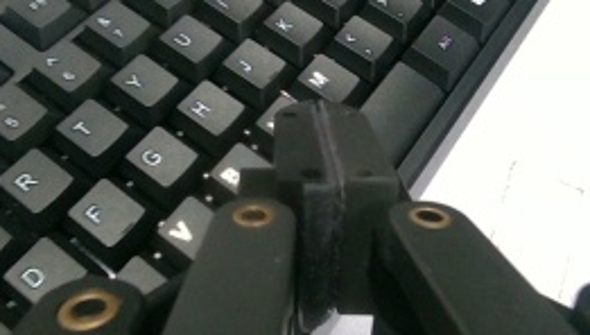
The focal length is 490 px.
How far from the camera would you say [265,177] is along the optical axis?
92 millimetres

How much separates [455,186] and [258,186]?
81 millimetres

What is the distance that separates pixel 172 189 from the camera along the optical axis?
4.68 inches

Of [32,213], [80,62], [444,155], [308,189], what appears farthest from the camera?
[444,155]

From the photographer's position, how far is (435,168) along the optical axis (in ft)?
0.492

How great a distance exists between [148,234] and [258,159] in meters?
0.033

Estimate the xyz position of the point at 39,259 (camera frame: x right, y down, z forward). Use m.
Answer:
(-0.057, 0.020, 0.107)

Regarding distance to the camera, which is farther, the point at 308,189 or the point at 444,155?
the point at 444,155

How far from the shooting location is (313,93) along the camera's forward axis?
13.7 centimetres

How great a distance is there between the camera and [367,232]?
0.279ft

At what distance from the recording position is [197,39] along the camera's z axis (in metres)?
0.139

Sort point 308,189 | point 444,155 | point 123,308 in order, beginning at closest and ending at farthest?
point 123,308 → point 308,189 → point 444,155

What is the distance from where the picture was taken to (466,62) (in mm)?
151

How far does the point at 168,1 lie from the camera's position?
0.144m

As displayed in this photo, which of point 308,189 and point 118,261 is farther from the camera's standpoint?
point 118,261

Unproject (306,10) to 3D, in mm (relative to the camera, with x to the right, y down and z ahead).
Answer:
(3, -49, 155)

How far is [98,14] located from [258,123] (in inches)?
2.25

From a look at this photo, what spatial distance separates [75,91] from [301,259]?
0.081 meters

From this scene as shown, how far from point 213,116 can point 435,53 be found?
0.226ft

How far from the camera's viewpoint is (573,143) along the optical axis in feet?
0.529

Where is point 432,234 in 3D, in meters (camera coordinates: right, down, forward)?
(0.021, 0.010, 0.074)

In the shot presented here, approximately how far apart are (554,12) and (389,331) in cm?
16.1
